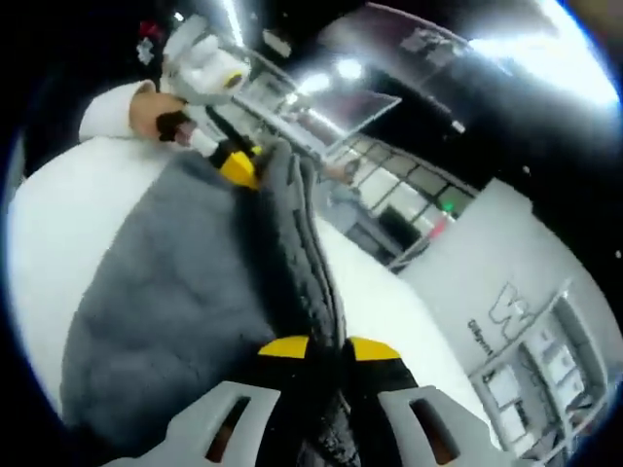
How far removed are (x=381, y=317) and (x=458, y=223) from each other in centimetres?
266.0

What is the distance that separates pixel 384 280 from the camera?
0.635m

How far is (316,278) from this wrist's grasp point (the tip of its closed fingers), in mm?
36

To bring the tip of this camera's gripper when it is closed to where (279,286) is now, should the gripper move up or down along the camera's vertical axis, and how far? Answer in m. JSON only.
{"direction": "up", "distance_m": 0.026}

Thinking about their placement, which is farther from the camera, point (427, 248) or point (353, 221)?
point (427, 248)

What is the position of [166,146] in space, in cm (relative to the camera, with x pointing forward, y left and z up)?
(22.1, 24.4, 14.8)

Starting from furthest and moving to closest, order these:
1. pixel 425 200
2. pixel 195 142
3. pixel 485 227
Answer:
pixel 425 200 → pixel 485 227 → pixel 195 142

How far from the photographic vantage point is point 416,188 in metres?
3.947

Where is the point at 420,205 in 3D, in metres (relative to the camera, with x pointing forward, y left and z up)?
(3.753, -1.875, 0.724)

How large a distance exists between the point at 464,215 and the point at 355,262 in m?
2.608

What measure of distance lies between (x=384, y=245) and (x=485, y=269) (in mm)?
1397

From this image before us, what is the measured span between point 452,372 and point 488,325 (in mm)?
2012

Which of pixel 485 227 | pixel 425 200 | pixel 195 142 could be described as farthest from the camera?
pixel 425 200

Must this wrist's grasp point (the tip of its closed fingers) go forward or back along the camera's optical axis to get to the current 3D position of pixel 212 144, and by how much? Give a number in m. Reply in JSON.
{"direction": "forward", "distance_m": 0.042}

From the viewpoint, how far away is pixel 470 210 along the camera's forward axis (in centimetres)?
230.4

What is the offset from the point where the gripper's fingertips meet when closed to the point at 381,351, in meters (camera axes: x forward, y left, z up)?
(-0.041, -0.015, 0.003)

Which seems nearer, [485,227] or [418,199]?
[485,227]

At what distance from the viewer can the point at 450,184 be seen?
3.433m

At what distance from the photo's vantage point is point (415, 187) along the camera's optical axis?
3968 mm

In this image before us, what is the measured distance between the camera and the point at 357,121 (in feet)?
1.402

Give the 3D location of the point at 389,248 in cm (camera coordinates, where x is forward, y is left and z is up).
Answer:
(254.6, -82.1, -8.1)

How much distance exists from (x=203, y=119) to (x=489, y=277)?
2845 mm

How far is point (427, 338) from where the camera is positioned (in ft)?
1.807

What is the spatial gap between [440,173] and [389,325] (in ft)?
13.598

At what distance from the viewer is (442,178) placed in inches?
141.15

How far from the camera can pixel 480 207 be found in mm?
2219

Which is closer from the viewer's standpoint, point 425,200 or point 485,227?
point 485,227
